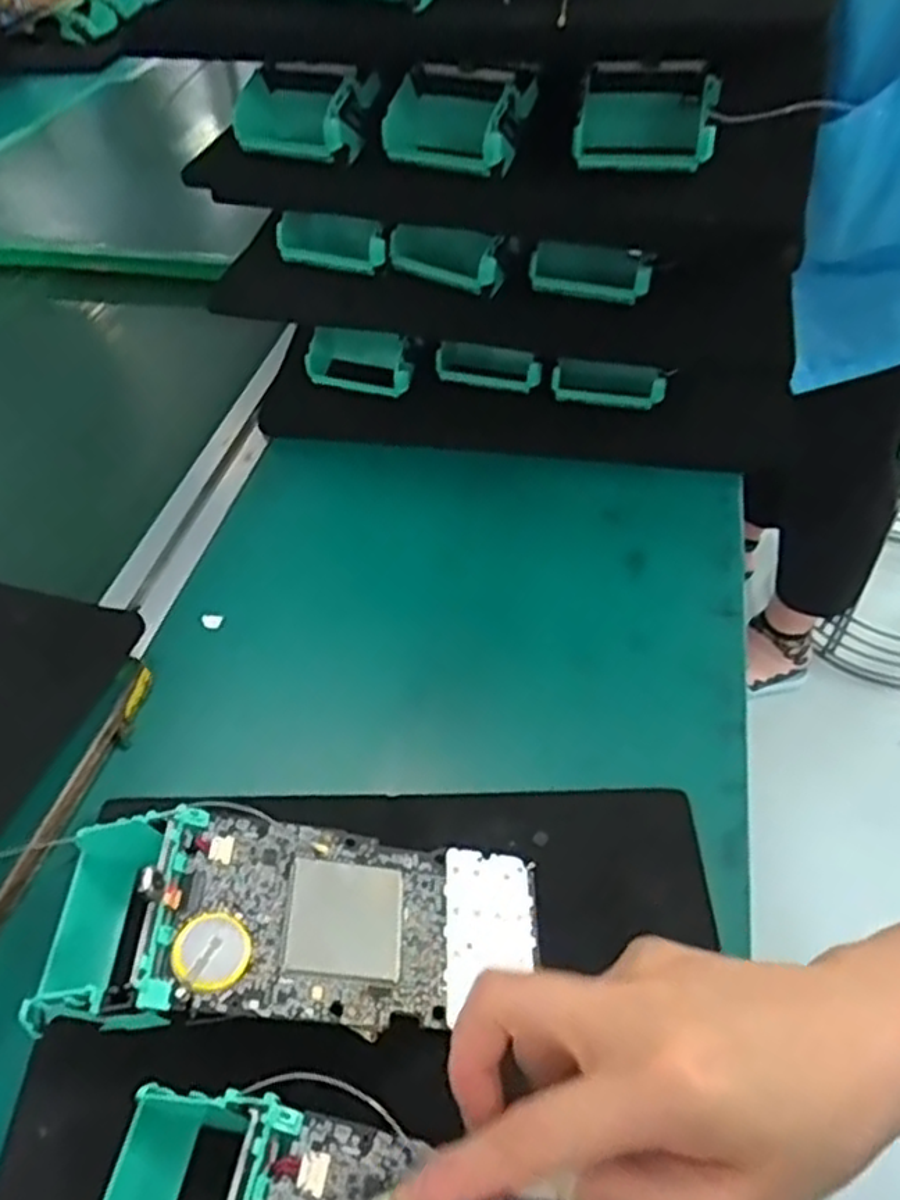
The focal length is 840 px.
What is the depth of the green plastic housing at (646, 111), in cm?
42.6
